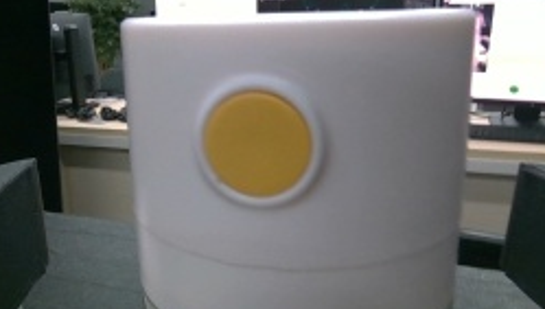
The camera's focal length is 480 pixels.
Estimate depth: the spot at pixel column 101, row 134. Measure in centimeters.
About 152.0 centimeters.
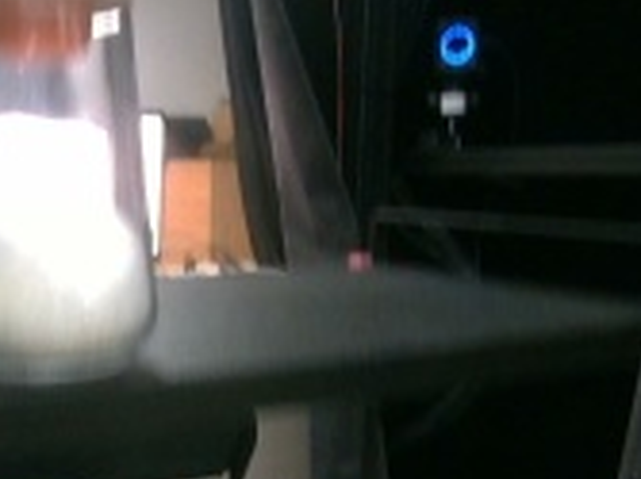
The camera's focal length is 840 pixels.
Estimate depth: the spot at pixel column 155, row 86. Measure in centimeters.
About 379.5 centimeters.
